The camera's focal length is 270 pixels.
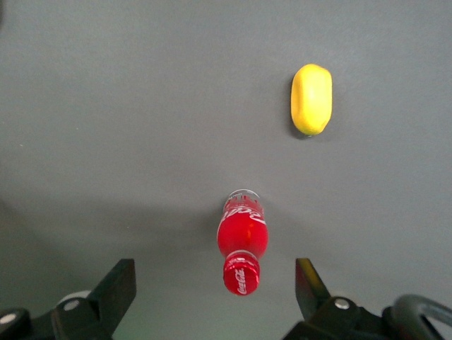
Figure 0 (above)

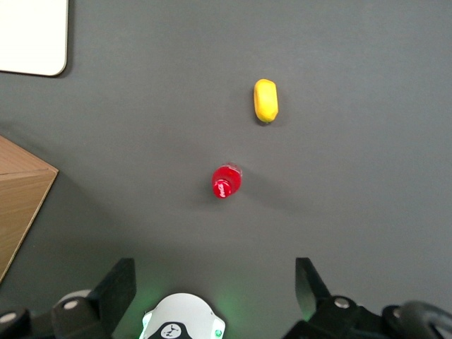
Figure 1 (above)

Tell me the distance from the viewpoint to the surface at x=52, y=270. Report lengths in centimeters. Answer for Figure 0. Depth: 40.9cm.
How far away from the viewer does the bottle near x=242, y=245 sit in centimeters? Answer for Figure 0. It's 23.2cm away.
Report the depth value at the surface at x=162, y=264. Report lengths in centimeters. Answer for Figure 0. Close to 40.0cm.
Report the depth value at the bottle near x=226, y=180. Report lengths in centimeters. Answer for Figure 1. The depth is 40.9cm.
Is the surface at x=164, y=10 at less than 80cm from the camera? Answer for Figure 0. yes
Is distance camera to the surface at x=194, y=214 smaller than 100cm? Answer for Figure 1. yes
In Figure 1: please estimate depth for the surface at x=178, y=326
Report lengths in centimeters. The depth is 53.5cm.
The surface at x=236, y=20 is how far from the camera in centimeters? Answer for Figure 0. The surface at x=236, y=20 sits about 34.6cm away.
